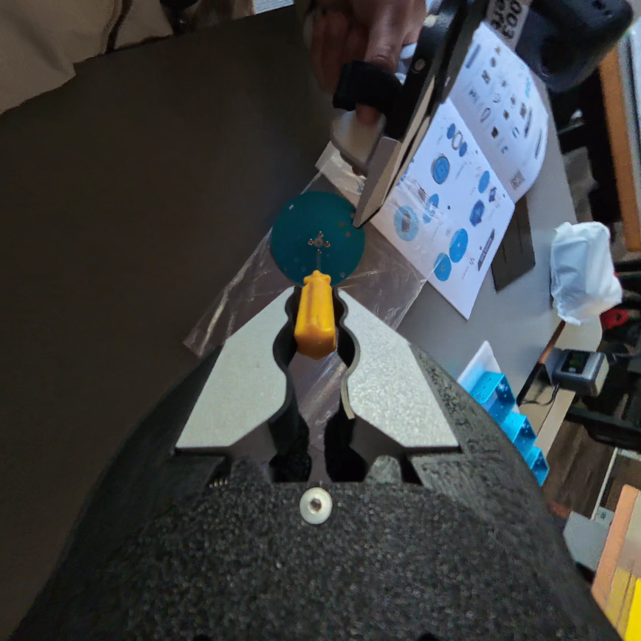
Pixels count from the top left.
farther-by pixel (549, 249) vs pixel (140, 65) (m): 0.310
pixel (354, 430) distance from pixel (25, 195) (m): 0.226
pixel (354, 430) observed depth (m): 0.071
